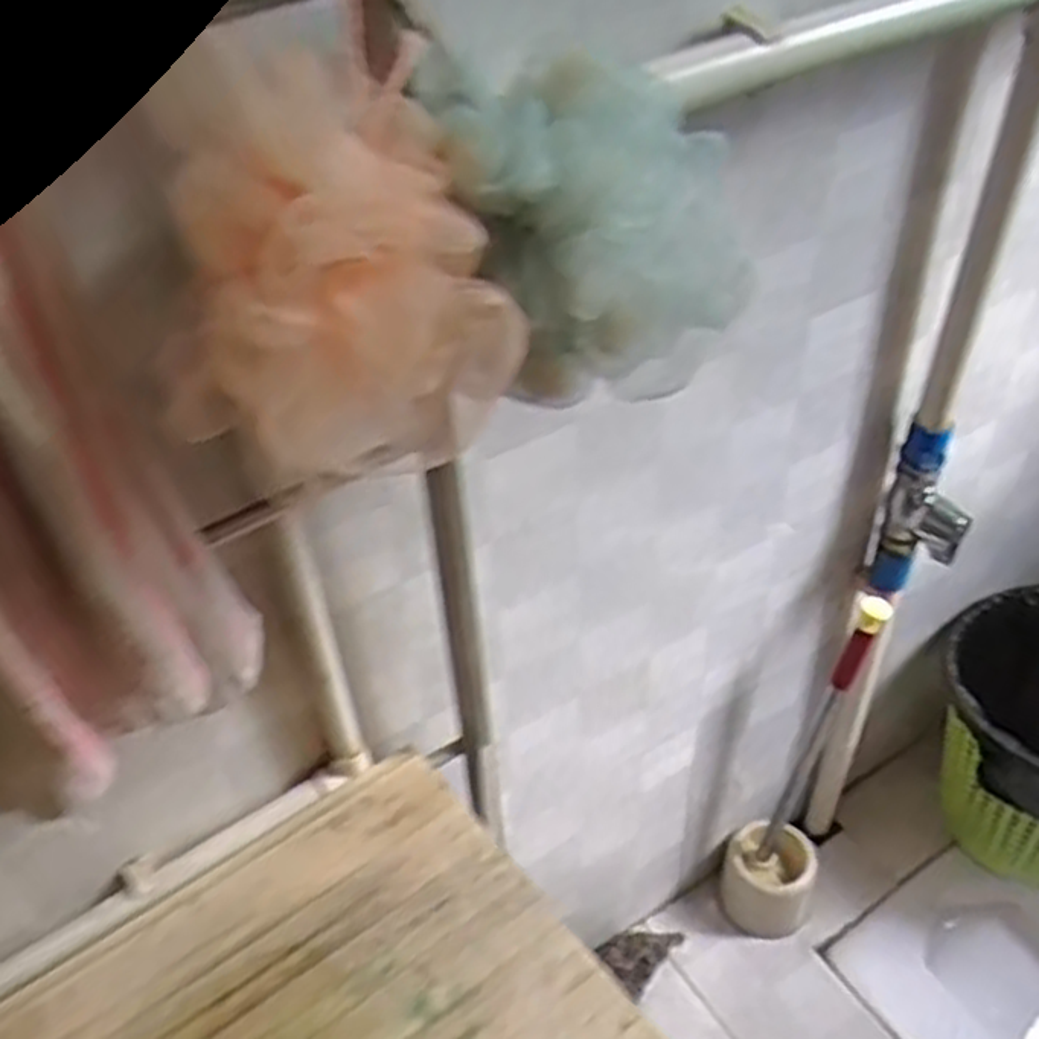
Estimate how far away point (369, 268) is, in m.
0.389
